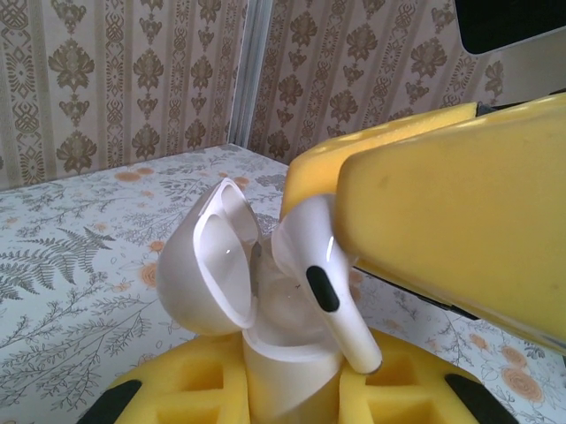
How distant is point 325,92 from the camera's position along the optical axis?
0.788m

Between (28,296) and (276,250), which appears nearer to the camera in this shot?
(276,250)

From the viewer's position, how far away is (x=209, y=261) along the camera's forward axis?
64 millimetres

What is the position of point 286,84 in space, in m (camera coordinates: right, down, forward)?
(0.000, -0.310, 0.830)

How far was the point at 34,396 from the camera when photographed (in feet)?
0.795

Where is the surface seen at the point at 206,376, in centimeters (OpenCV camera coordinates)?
(-1.6, 3.3, 6.9)

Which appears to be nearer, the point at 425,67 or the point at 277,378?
the point at 277,378

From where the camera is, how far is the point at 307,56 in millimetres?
784

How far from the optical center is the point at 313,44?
0.769 m

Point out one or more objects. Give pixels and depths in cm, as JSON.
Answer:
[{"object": "charging case", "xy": [283, 354], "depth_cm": 6.0}, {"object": "earbud", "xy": [320, 275], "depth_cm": 5.3}]

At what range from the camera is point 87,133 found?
57.3 cm

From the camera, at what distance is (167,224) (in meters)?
0.478

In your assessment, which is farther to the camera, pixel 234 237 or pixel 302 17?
pixel 302 17

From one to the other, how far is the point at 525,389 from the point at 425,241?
41.5 cm

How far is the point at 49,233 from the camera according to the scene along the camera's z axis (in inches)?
15.89

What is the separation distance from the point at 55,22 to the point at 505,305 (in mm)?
615

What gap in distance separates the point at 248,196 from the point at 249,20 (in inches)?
17.92

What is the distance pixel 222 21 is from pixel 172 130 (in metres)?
0.257
